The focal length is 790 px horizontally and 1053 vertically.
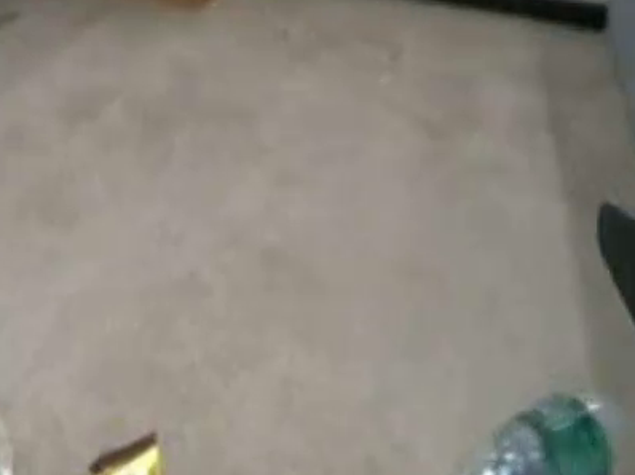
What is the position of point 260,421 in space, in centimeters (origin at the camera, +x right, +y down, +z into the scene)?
(-4.7, 11.0, 63.9)

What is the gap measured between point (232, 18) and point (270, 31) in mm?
100

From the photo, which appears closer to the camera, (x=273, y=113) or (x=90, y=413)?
(x=90, y=413)

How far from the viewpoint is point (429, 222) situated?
0.953 meters

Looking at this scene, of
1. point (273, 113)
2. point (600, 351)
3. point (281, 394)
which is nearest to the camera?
point (281, 394)

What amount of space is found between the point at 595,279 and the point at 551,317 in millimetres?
109

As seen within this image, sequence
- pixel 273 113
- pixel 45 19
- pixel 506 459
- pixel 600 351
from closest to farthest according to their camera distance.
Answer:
pixel 506 459 < pixel 600 351 < pixel 273 113 < pixel 45 19

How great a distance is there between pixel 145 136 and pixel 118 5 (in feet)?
1.800

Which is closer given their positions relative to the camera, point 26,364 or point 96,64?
point 26,364

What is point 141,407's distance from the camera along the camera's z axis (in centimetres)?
63.1

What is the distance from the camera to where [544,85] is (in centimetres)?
141.5

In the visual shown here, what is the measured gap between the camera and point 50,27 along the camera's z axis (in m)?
1.358

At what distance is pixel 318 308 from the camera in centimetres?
78.0

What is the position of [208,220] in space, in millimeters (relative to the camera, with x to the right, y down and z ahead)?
(-126, -15, 889)

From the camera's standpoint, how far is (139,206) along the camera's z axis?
0.895 m

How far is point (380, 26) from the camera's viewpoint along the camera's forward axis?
1.602 m

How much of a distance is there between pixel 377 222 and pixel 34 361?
0.429 metres

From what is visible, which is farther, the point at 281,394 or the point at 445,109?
the point at 445,109

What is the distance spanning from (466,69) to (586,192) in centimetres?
41.0

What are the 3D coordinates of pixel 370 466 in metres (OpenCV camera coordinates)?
(0.038, 0.130, 0.621)

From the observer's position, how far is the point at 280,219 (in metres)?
0.912

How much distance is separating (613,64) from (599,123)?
0.716 feet

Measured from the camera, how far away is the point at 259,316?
756 millimetres
